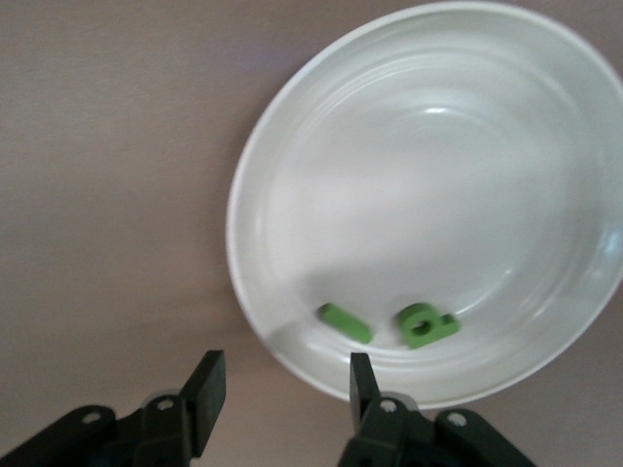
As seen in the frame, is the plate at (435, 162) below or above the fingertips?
The plate at (435, 162) appears above the fingertips in the frame.
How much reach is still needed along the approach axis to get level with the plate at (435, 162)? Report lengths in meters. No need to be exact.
Roughly 0.03 meters ahead of the tips.
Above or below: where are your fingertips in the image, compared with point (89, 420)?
In the image, the fingertips are above point (89, 420).
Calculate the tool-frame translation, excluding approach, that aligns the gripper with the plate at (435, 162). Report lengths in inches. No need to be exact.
Move 3 inches to the right and 4 inches up.
